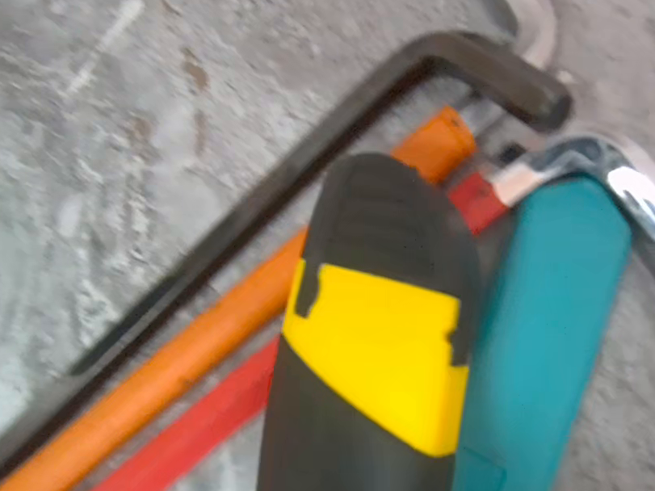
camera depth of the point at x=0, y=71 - 16.1 cm
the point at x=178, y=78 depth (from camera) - 14.8 cm
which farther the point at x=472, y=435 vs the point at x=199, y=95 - The point at x=199, y=95
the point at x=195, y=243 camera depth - 13.3 cm
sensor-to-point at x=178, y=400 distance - 12.9 cm
